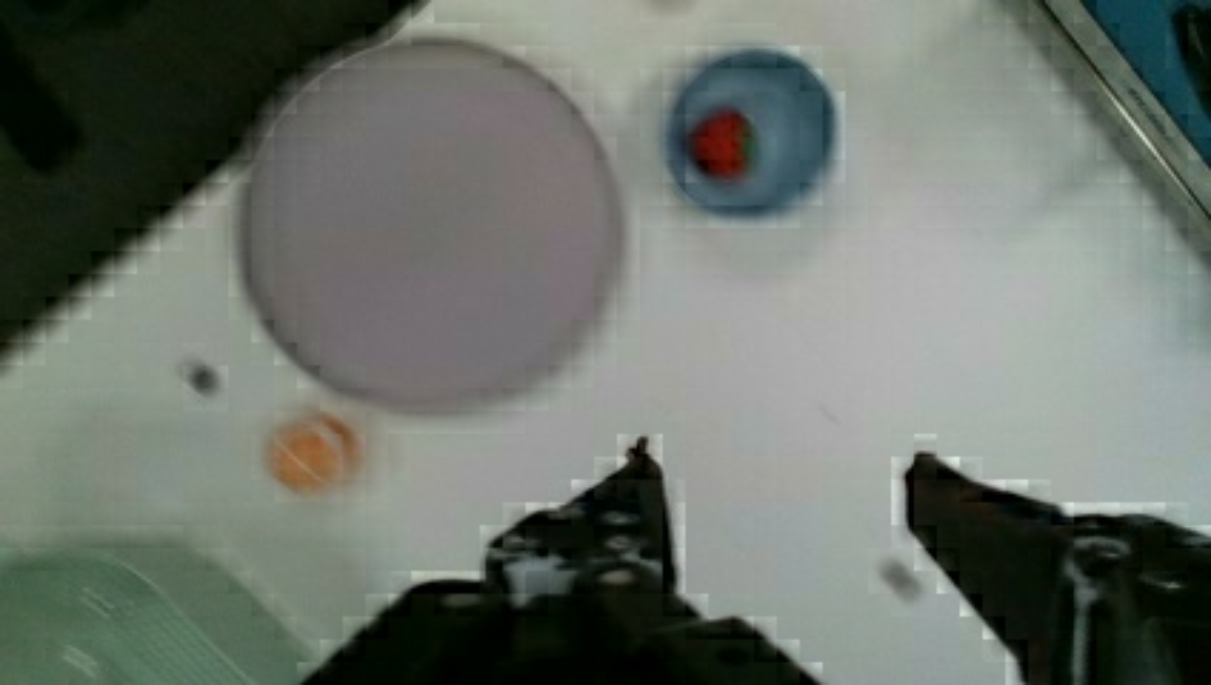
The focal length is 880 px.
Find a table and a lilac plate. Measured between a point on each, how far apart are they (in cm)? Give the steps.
Table: pixel (912, 343), depth ≈ 55.8 cm
Lilac plate: pixel (429, 221), depth ≈ 55.2 cm
Difference across the image ≈ 31.5 cm
Depth difference = 55.8 - 55.2 = 0.6 cm
Distance = √(difference across the image² + depth difference²) = √(31.5² + 0.6²) = 31.5 cm
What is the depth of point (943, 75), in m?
0.568
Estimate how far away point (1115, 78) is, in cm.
56.0
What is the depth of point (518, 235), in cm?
55.3
